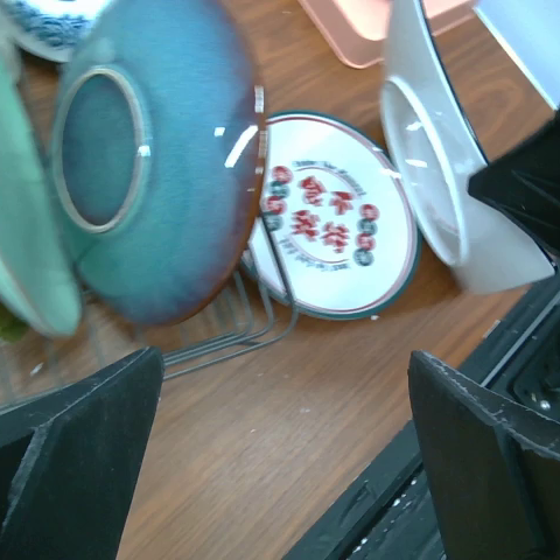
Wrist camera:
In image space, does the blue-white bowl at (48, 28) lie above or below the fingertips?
Above.
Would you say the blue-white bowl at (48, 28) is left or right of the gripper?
Left.
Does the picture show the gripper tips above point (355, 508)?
Yes.
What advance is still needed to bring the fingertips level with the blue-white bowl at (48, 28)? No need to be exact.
30 cm.
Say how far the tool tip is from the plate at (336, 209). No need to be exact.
31 cm.
